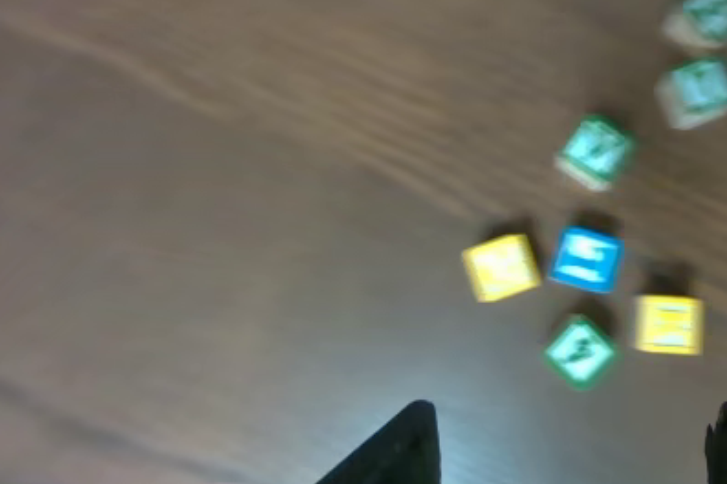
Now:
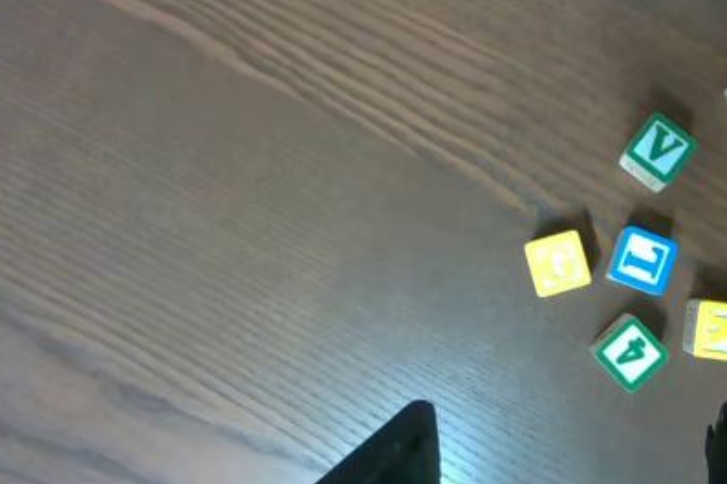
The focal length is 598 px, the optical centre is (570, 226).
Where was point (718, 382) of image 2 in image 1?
[670, 375]
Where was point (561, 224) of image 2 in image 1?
[504, 229]
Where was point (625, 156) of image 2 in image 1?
[564, 159]
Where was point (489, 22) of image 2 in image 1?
[422, 35]
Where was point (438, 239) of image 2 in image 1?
[382, 252]
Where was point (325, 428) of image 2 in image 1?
[277, 449]
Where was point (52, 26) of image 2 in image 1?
out of view
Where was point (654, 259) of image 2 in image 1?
[599, 258]
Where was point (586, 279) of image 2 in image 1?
[533, 282]
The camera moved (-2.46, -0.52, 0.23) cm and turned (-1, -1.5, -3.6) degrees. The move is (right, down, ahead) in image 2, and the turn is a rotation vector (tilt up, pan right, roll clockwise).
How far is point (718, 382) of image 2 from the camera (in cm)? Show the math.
In image 1: (670, 375)
Lens distortion: small
Without the rotation = (670, 375) rotated by (1, 1.5, 3.6) degrees = (676, 371)
Disparity in x = 676 − 718 = -42 px
Pixels from centre = 676 − 570 = 106 px
Depth = (focal length × move right − pixels from centre × move ahead) ÷ disparity = (598 × (-2.46) − 106 × 0.23) ÷ (-42) = (-1471.08 − 24.38) ÷ (-42) = -1495.46 ÷ (-42) = 35.6 cm
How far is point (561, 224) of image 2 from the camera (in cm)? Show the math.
In image 1: (504, 229)
Lens distortion: small
Without the rotation = (504, 229) rotated by (1, 1.5, 3.6) degrees = (520, 215)
Disparity in x = 520 − 561 = -41 px
Pixels from centre = 520 − 570 = -50 px
Depth = (focal length × move right − pixels from centre × move ahead) ÷ disparity = (598 × (-2.46) − (-50) × 0.23) ÷ (-41) = (-1471.08 − (-11.5)) ÷ (-41) = -1459.58 ÷ (-41) = 35.6 cm
